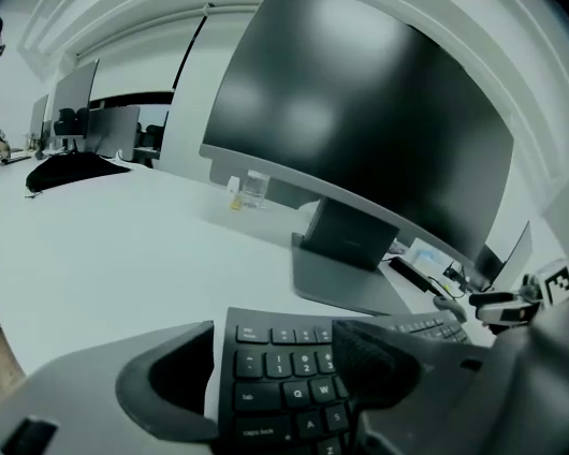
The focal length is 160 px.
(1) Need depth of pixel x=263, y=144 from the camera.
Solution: Along the camera's viewing axis, pixel x=263, y=144 is 180 mm out.
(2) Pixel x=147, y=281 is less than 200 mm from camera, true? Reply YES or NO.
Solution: YES.
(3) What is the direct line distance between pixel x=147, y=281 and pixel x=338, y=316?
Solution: Pixel x=147, y=281 and pixel x=338, y=316 sit about 209 mm from each other.
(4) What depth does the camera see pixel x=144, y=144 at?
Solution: The z-distance from the camera to pixel x=144, y=144 is 1902 mm.
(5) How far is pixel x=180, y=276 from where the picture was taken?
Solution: Looking through the camera, pixel x=180, y=276 is about 147 mm away.
